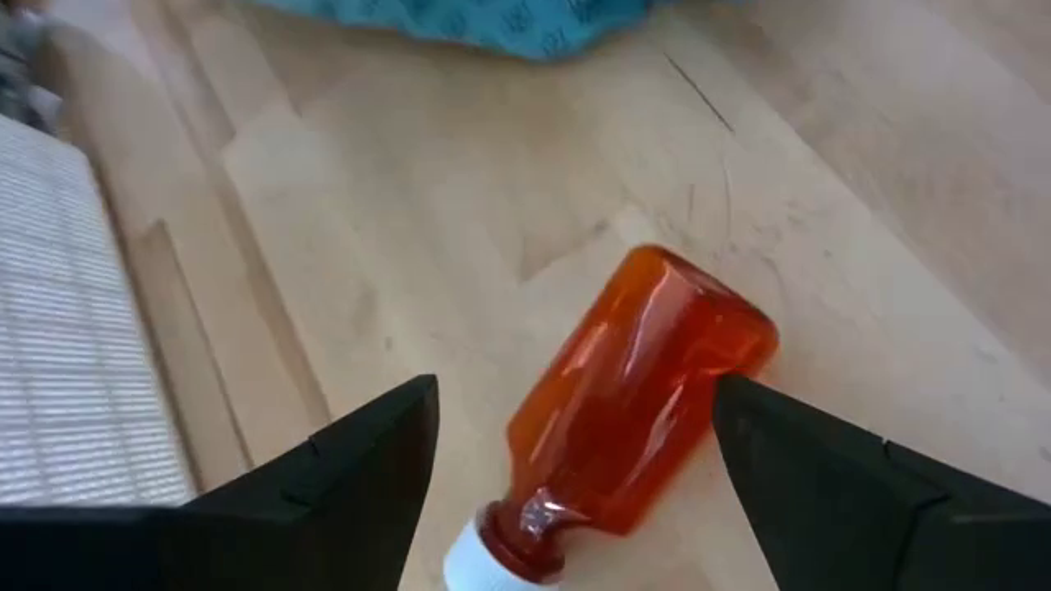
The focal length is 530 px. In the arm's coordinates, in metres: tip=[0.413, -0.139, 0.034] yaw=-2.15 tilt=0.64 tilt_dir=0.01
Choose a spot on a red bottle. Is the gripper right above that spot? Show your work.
Red bottle: at (633, 403)
Spot straight below the gripper: (609, 393)
Offset right in the picture ≈ 0.007 m
Offset up in the picture ≈ -0.003 m
Picture right, in the arm's axes = (cos(yaw), sin(yaw)) = (cos(-2.15), sin(-2.15)) = (-0.547, -0.837)
Picture up, in the arm's axes = (-sin(yaw), cos(yaw)) = (0.837, -0.547)
Move = offset right · picture right + offset up · picture up = 0.007 · (-0.547, -0.837) + (-0.003) · (0.837, -0.547) = (-0.006, -0.004) m
New position = tip + move = (0.413, -0.139) + (-0.006, -0.004) = (0.407, -0.143) m
Length of the move = √((-0.006)² + (-0.004)²) = 0.007 m
Lined up (within 0.02 m)? 0.007 < 0.02, so yes
